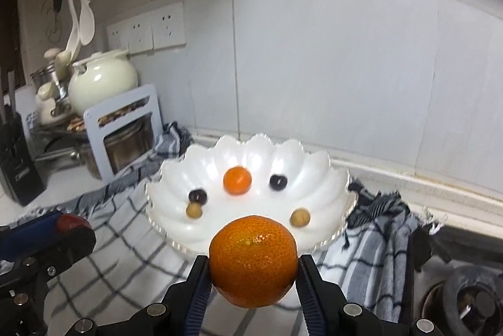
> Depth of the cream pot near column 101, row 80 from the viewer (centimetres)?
The camera is 38.5 centimetres from the cream pot near column 101, row 80.
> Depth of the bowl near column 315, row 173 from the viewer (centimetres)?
The camera is 40.0 centimetres from the bowl near column 315, row 173.
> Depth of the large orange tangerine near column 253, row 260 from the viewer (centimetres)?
The camera is 10.3 centimetres from the large orange tangerine near column 253, row 260.
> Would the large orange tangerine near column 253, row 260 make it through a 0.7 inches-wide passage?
Nope
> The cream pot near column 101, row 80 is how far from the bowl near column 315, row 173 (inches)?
It's about 16.9 inches.
